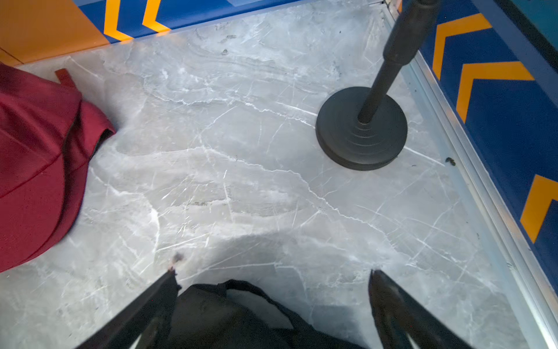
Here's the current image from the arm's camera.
Can you see whether the round-based stand seen at (361, 130) or point (370, 330) is farther from the camera?
the round-based stand seen at (361, 130)
Compute the depth of point (479, 116) in camera coordinates. Measure in cm. A rough figure will do.
28 cm
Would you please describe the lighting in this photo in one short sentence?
The scene is brightly and fairly evenly lit, with soft shadows on the surface.
Determine the distance from point (370, 330) to the round-based stand seen at (361, 130). Measure in cm. A rough figure will do.
20 cm
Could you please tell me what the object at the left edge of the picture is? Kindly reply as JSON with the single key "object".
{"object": "dark red cap"}
Give me the depth of point (144, 75). Measure in cm. A rough figure will do.
35 cm
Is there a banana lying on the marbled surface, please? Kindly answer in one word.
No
